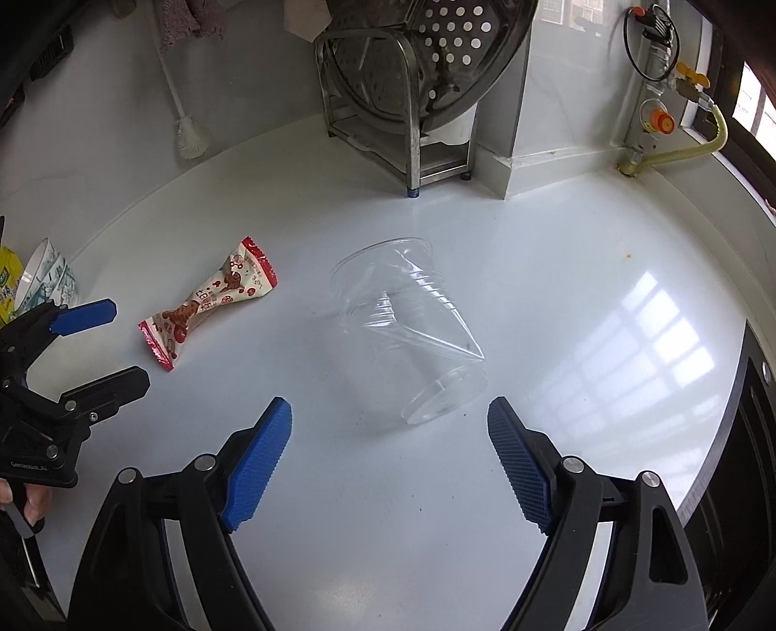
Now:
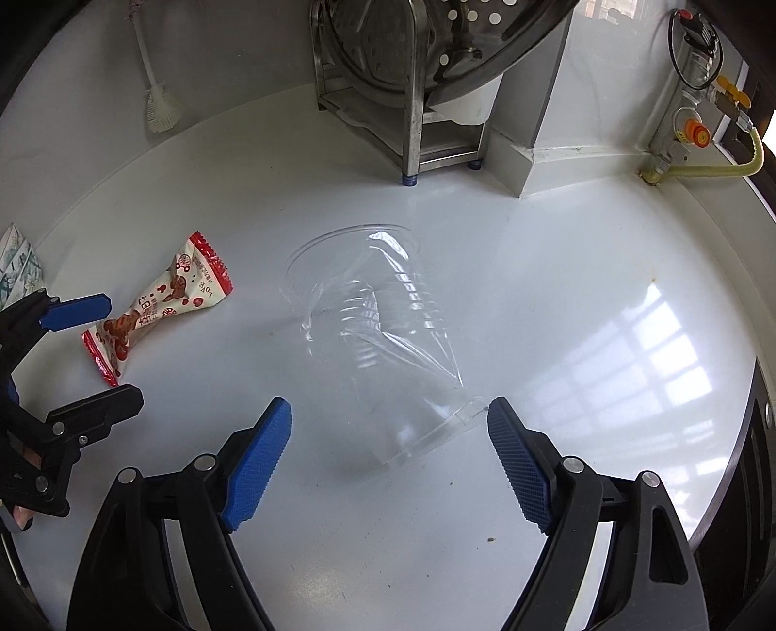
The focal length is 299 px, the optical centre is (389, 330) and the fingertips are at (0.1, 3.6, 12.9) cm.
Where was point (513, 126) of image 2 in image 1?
[493, 140]
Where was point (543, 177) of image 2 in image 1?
[523, 180]
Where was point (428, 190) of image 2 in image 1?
[428, 200]
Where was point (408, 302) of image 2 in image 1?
[429, 301]
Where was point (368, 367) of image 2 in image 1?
[395, 353]
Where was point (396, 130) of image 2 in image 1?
[398, 152]
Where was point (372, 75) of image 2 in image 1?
[375, 107]
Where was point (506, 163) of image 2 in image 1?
[491, 171]
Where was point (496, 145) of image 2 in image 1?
[482, 158]
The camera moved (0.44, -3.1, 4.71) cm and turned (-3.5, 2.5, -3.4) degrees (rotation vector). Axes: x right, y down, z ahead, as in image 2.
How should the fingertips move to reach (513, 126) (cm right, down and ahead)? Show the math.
Same point in image 1: (493, 140)
Lens distortion: too large to triangulate
Depth by eye ≈ 18.7 cm
Right of the camera ≈ 10.2 cm
Down from the camera ≈ -16.7 cm
Offset = (right, down, depth) - fingertips = (10.2, -16.7, 18.7) - (0.1, 3.6, 12.9) = (10.1, -20.3, 5.8) cm
Between the fingers? no
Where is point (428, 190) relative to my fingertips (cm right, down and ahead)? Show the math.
Same point in image 1: (428, 200)
Lens distortion: small
Without the rotation = (428, 200) rotated by (3.5, -2.5, 3.4) degrees = (424, 181)
Shift in y = 181 - 190 = -9 px, too small to triangulate
Depth by eye ≈ 21.8 cm
Right of the camera ≈ 3.1 cm
Down from the camera ≈ -11.2 cm
Offset = (right, down, depth) - fingertips = (3.1, -11.2, 21.8) - (0.1, 3.6, 12.9) = (3.0, -14.8, 8.9) cm
Between the fingers? no
